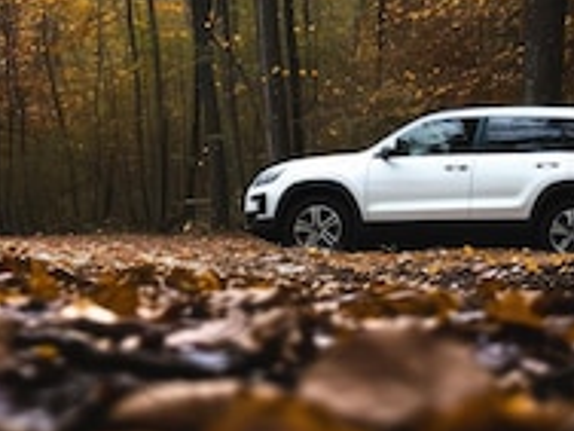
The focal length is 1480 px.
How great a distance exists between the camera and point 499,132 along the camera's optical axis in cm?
1423

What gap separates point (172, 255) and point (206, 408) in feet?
41.8

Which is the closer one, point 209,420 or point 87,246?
point 209,420

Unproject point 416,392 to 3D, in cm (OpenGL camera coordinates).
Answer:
(13, -17, -147)

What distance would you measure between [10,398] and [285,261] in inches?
429

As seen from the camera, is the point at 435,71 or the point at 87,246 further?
the point at 435,71

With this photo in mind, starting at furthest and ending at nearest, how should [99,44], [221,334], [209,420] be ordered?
[99,44] > [221,334] > [209,420]

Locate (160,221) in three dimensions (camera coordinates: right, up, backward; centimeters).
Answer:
(-225, -11, -2624)

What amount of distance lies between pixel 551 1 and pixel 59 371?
1419cm

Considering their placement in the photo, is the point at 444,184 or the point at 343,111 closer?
the point at 444,184

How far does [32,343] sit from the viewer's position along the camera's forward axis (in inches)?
92.6

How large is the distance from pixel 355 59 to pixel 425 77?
268 cm

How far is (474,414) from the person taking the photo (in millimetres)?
1250

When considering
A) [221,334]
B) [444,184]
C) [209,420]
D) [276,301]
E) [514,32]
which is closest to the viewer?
[209,420]

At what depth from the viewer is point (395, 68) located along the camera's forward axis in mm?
22018

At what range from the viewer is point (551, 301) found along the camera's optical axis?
299 centimetres

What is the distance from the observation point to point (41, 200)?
2891 cm

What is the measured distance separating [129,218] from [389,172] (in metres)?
13.5

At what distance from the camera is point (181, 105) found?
27536mm

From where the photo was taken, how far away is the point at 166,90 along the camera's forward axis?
90.1 ft

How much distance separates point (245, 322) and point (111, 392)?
97cm

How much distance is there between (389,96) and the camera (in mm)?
21100

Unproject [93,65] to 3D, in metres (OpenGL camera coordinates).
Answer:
(-3.73, 2.88, -28.33)
